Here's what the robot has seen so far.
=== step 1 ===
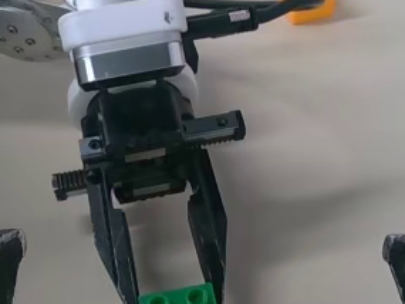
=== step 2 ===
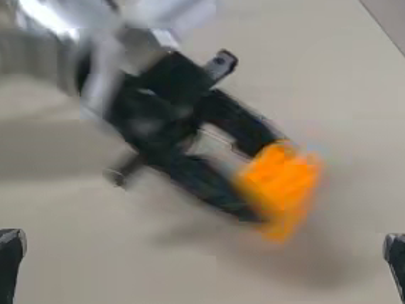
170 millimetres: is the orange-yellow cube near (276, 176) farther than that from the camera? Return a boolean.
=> true
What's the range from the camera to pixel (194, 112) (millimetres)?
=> 319 millimetres
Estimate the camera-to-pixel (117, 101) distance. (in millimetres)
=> 305 millimetres
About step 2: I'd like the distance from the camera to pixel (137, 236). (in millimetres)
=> 334 millimetres
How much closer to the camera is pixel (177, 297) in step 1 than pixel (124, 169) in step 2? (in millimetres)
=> 95 millimetres
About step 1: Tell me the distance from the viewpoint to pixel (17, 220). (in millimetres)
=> 303 millimetres
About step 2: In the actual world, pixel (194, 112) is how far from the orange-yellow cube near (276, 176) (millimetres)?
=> 59 millimetres
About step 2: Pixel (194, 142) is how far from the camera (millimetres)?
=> 315 millimetres
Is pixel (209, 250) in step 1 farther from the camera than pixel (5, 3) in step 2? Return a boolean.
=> false
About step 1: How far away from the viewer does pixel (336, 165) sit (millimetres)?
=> 317 millimetres
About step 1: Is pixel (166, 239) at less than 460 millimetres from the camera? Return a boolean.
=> true
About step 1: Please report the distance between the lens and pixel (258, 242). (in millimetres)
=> 286 millimetres
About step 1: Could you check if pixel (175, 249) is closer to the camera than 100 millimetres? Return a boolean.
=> false
